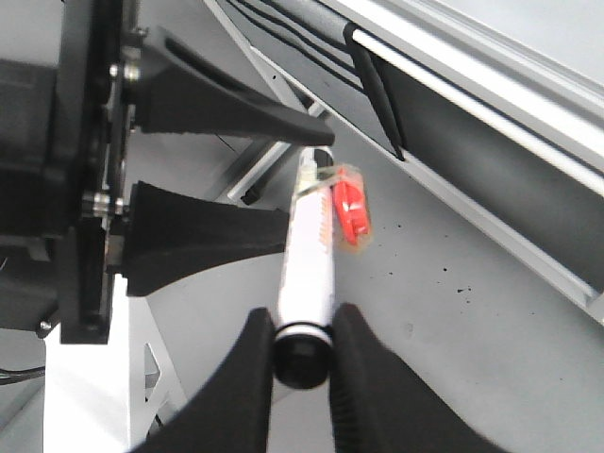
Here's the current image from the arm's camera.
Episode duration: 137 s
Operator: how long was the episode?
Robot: 137 s
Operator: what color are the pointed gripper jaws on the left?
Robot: The jaws are black.
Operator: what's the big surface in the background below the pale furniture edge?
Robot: A plain grey floor
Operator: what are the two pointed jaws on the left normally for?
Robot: They're for grasping and holding objects.
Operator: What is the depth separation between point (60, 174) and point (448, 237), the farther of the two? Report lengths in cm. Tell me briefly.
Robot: From the viewpoint, point (448, 237) is farther than point (60, 174) by approximately 92.4 centimeters.
